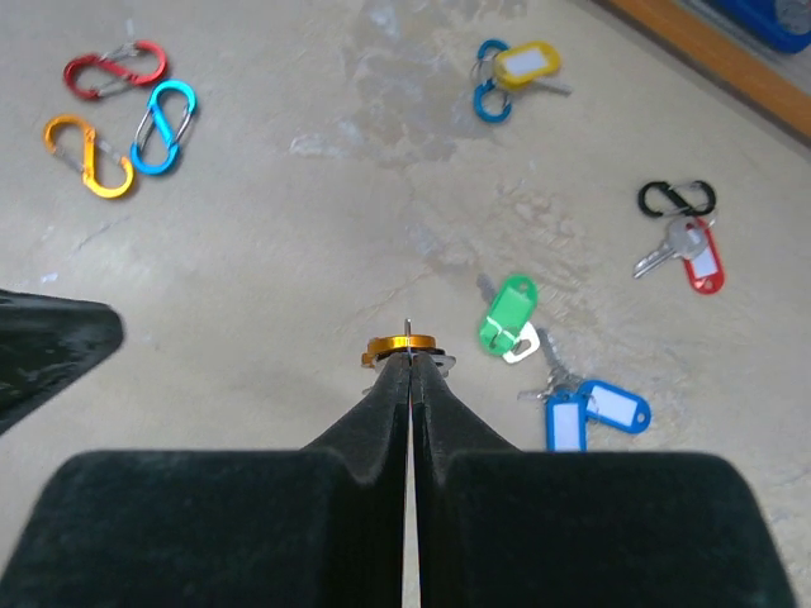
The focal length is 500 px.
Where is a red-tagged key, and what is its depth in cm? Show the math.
Pixel: (705, 269)
Endpoints: (683, 263), (716, 252)
Size in the image = sqrt((716 - 683)^2 + (263 - 252)^2) = 35 px
Actual size ≈ 2.2 cm
Depth = focal length * actual size / size in the image = 500 * 2.2 / 35 = 31.4 cm
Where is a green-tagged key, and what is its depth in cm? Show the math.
Pixel: (511, 310)
Endpoints: (490, 351), (528, 278)
Size in the image = sqrt((528 - 490)^2 + (351 - 278)^2) = 82 px
Actual size ≈ 4.8 cm
Depth = focal length * actual size / size in the image = 500 * 4.8 / 82 = 29.3 cm
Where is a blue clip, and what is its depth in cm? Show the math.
Pixel: (159, 123)
Endpoints: (146, 172), (180, 81)
Size in the image = sqrt((180 - 146)^2 + (172 - 81)^2) = 97 px
Actual size ≈ 5.2 cm
Depth = focal length * actual size / size in the image = 500 * 5.2 / 97 = 26.8 cm
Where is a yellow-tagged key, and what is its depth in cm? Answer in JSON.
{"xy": [527, 62], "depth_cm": 29.0}
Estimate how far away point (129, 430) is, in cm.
24.7
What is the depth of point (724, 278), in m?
0.303
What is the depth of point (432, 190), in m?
0.283
